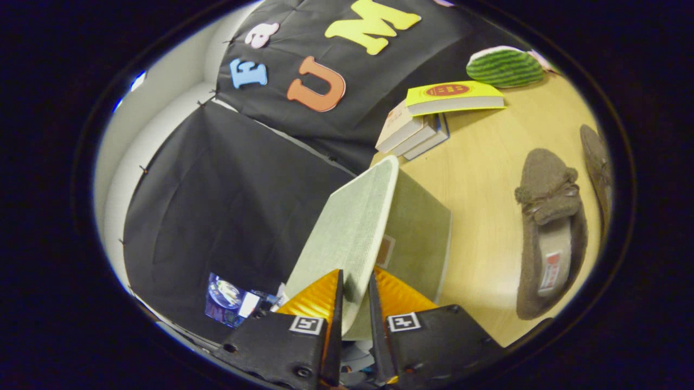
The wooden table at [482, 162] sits 28 centimetres from the camera.
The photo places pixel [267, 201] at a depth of 96 centimetres.
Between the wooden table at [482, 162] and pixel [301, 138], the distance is 105 centimetres.
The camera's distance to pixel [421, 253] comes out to 21 centimetres.
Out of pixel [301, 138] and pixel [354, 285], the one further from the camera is pixel [301, 138].
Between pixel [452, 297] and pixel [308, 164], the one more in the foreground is pixel [452, 297].
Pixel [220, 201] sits 85 centimetres from the camera.
